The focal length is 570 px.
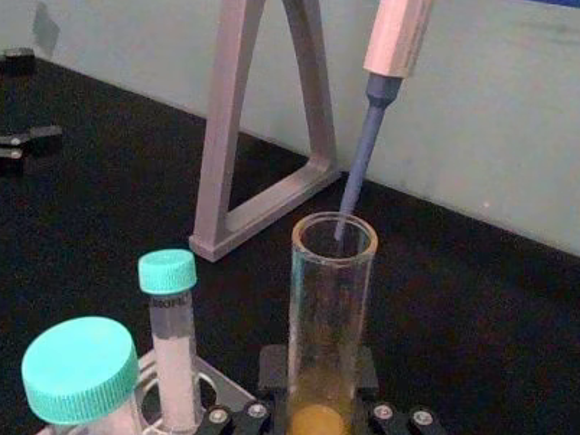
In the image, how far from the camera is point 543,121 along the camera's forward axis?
400 mm

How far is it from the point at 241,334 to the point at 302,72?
20.8 centimetres

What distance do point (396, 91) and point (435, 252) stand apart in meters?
0.176

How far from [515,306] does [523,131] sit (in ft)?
0.419

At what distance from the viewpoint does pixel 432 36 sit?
423mm

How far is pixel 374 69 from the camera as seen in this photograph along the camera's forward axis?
0.274 meters

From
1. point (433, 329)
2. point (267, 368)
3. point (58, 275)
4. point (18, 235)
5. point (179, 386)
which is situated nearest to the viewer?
point (267, 368)

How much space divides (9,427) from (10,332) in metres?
0.073

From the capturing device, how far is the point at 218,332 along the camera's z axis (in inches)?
14.06

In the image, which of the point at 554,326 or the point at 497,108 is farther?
the point at 497,108

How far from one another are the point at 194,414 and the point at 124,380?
0.062 m

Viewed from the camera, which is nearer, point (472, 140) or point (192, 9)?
point (472, 140)

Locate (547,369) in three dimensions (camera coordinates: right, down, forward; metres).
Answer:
(0.150, 0.088, 0.335)

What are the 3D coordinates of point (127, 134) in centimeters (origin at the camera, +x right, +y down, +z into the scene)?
(-16.9, -8.7, 58.8)

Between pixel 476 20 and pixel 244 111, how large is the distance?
265mm

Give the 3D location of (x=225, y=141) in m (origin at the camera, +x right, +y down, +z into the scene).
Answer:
(-0.043, -0.051, 0.378)

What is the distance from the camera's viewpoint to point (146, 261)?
0.216m

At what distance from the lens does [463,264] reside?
1.364ft

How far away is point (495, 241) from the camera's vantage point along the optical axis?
1.441 ft

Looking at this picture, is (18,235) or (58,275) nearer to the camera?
(58,275)

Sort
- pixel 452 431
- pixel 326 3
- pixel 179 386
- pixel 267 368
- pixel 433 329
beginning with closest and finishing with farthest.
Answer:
pixel 267 368, pixel 179 386, pixel 452 431, pixel 433 329, pixel 326 3

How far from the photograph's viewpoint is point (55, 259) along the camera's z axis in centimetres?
41.2

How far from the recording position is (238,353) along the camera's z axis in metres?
0.342
